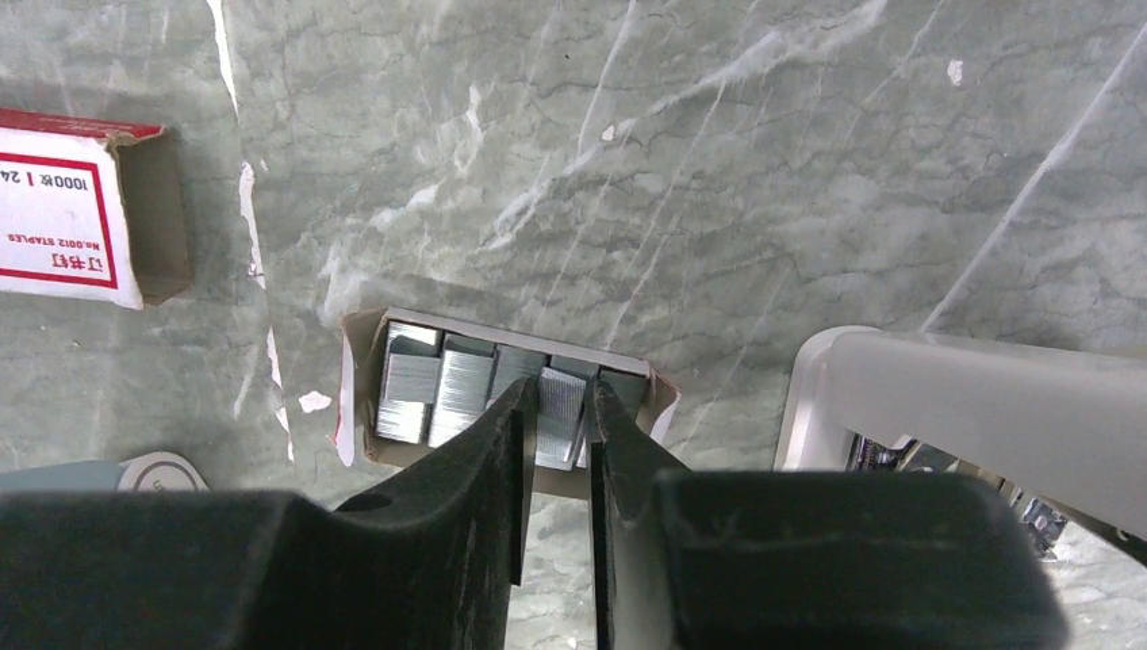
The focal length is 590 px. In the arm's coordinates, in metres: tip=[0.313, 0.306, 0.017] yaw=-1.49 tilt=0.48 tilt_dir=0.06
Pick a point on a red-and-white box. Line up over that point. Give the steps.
Red-and-white box: pixel (94, 233)
Going straight down, the gripper lands at: (562, 387)
Offset right in the picture ≈ -0.098 m
Offset up in the picture ≈ 0.044 m
Picture right, in the arm's axes = (cos(yaw), sin(yaw)) = (cos(-1.49), sin(-1.49)) = (0.081, -0.997)
Picture up, in the arm's axes = (-sin(yaw), cos(yaw)) = (0.997, 0.081)
Move = offset right · picture right + offset up · picture up = -0.098 · (0.081, -0.997) + 0.044 · (0.997, 0.081) = (0.036, 0.101) m
Target = tip + move = (0.313, 0.306) + (0.036, 0.101) = (0.349, 0.407) m
Distance to move = √(0.036² + 0.101²) = 0.107 m
Already lined up (within 0.02 m)? 0.107 ≥ 0.02, so no
